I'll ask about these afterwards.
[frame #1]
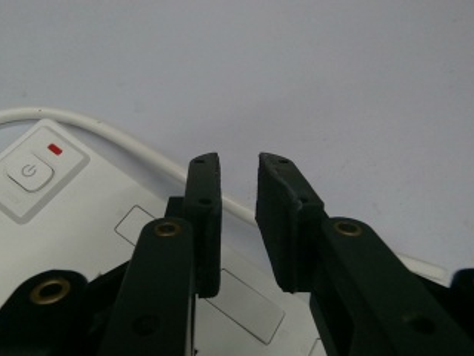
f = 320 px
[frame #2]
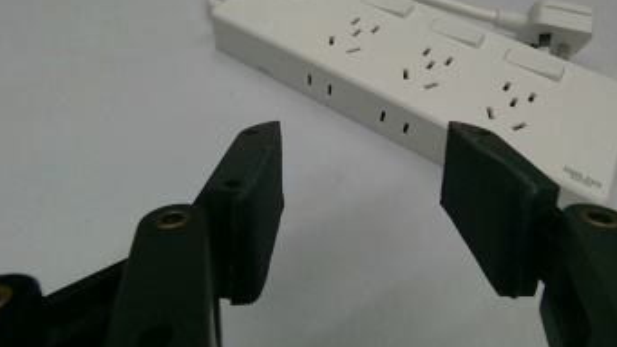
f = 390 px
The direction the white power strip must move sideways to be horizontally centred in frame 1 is right.
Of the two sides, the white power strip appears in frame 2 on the right.
